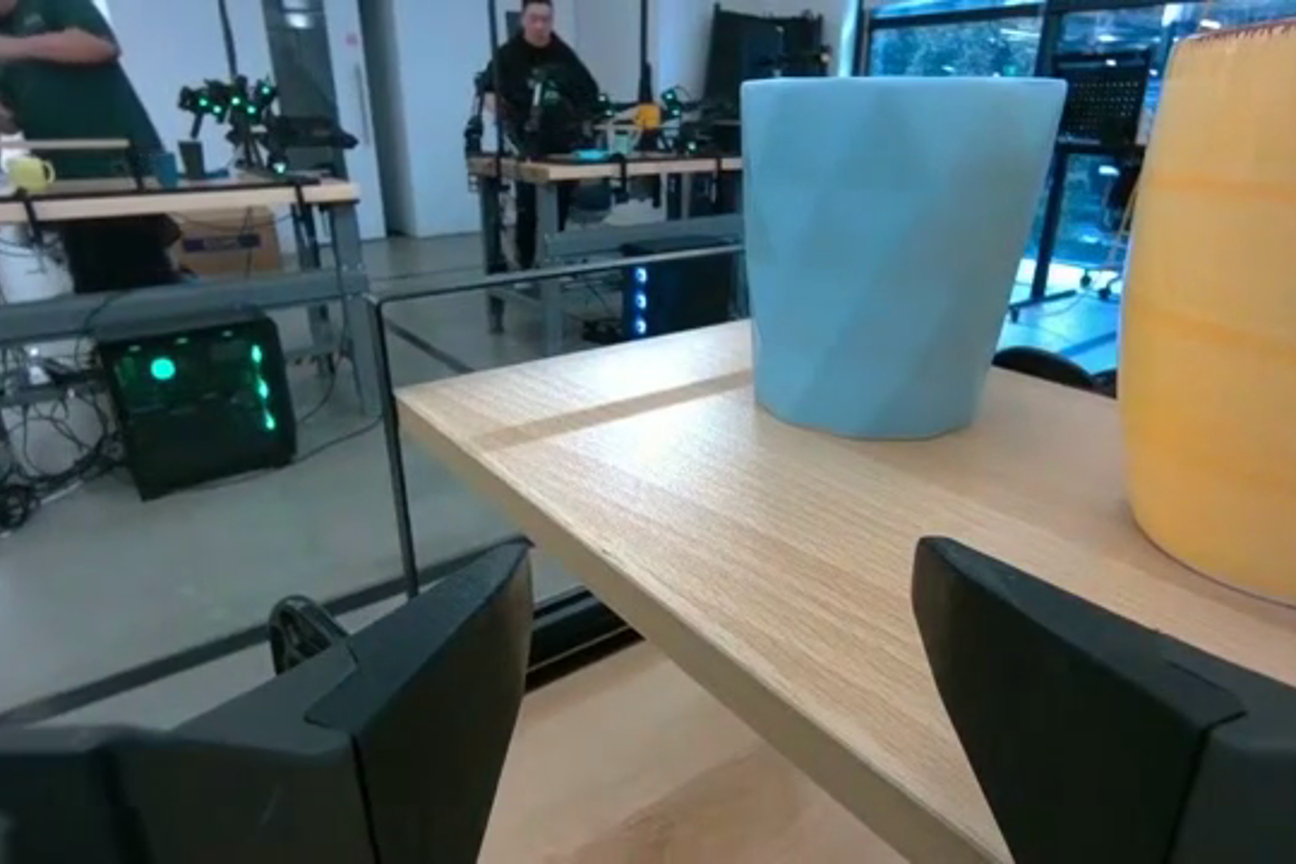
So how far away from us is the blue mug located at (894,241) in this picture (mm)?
Approximately 204 millimetres
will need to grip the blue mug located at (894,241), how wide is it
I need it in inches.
Approximately 3.1 inches
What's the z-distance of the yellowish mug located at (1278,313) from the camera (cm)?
Approximately 13.6 centimetres
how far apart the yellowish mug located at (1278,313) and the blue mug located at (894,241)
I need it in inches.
Approximately 3.5 inches
